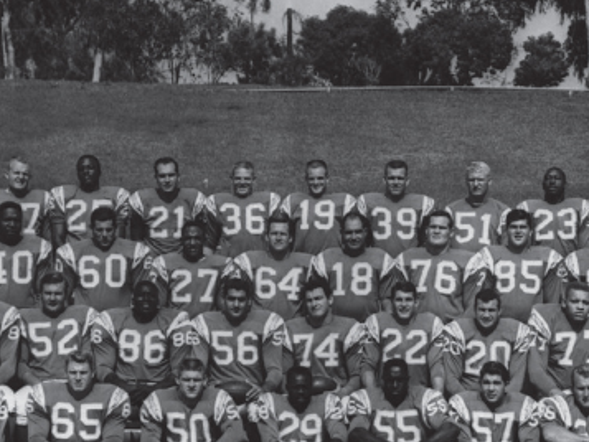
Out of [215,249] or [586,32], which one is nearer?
[215,249]

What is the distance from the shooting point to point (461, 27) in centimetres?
1409

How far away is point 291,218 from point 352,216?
0.82m

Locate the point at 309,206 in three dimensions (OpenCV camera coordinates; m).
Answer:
(0.11, -0.11, 9.73)

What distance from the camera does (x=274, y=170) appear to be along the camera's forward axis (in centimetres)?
2086

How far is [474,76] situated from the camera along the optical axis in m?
16.7

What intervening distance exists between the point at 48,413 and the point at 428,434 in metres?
2.32

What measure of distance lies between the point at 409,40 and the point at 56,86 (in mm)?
14484

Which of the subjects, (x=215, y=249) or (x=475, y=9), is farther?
(x=475, y=9)

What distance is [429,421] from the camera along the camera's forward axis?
7.84m

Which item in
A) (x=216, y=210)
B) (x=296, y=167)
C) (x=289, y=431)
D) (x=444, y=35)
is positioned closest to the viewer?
(x=289, y=431)

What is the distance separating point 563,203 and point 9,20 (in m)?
18.3

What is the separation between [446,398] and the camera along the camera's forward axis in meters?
8.13

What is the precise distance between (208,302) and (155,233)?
872 mm

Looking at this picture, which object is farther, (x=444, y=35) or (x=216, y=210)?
(x=444, y=35)

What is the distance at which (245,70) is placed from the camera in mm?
20427

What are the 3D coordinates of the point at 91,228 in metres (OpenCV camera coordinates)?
(-1.41, 0.05, 9.08)

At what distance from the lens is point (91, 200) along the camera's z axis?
9725 mm

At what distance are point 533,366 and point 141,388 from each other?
8.30 feet

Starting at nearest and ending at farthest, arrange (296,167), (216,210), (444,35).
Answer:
(216,210)
(444,35)
(296,167)

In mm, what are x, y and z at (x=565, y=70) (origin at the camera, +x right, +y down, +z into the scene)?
(4886, -2727, 23228)

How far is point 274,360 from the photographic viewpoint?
8.44 metres

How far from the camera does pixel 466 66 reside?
15658 millimetres
